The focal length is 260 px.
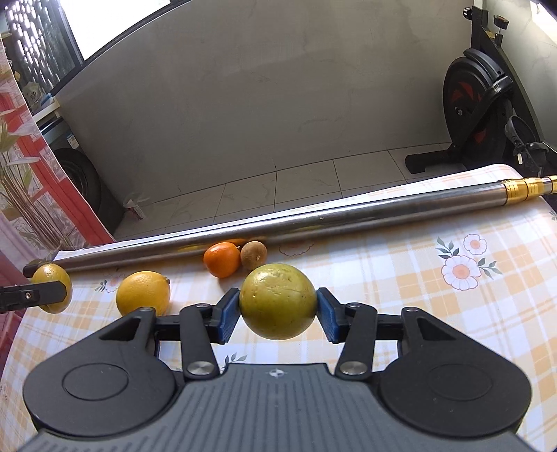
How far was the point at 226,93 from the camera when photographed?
3.520 feet

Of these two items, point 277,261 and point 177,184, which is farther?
point 177,184

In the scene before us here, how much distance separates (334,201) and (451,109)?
0.960 metres

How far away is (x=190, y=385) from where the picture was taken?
0.049 meters

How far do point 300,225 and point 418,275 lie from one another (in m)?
0.127

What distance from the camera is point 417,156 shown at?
1033mm

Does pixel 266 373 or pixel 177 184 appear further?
pixel 177 184

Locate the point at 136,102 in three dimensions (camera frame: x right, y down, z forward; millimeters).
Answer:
(-724, -661, 1085)

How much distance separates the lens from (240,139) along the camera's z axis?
1242 millimetres

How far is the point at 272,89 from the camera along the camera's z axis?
3.454 feet

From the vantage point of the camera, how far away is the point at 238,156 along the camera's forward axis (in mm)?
1309

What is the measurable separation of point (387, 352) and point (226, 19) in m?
1.219

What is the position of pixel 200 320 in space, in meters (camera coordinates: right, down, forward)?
(-0.026, 0.031, 0.083)

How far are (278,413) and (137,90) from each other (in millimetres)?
1431

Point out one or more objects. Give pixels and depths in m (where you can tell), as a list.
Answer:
- brown round fruit (254, 255): 0.254 m
- long steel pole (313, 219): 0.262 m
- orange-checked floral cloth (435, 313)
- yellow lemon (143, 294): 0.227 m

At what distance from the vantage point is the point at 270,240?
273 mm

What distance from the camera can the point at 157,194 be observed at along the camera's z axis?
1495mm

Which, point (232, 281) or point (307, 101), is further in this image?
point (307, 101)
